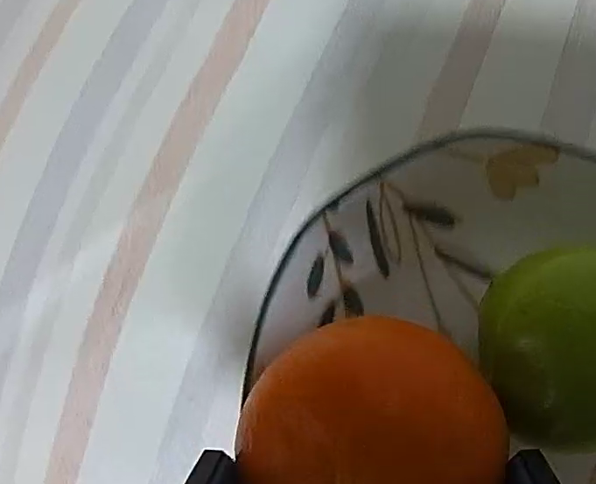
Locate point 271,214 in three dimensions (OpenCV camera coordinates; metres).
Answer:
(-0.009, -0.009, 0.177)

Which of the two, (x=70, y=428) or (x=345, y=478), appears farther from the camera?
(x=70, y=428)

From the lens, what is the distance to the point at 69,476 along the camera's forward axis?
17.0 cm

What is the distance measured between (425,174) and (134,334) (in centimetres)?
10.8

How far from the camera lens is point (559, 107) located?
173 mm

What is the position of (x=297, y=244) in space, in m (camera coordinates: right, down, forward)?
(0.000, 0.001, 0.144)

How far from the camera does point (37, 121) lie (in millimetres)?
195

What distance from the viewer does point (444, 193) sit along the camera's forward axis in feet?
0.500

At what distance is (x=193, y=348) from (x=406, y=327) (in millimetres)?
82

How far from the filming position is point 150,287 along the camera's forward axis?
178 millimetres

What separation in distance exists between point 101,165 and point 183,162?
1.28 inches

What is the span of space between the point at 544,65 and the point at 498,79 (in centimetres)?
2.0

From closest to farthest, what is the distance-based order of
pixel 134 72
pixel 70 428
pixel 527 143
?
pixel 527 143, pixel 70 428, pixel 134 72

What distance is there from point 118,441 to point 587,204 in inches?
6.80

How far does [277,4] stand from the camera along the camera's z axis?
0.629 ft

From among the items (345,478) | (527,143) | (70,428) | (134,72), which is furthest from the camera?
(134,72)

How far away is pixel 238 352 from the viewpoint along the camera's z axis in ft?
0.559

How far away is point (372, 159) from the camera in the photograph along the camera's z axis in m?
0.177

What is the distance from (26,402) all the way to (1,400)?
0.042 ft

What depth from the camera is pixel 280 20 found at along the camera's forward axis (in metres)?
0.190

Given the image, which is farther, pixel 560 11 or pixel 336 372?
pixel 560 11

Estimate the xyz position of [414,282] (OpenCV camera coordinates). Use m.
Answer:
(0.035, 0.012, 0.158)

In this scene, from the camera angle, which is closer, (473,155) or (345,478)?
(345,478)
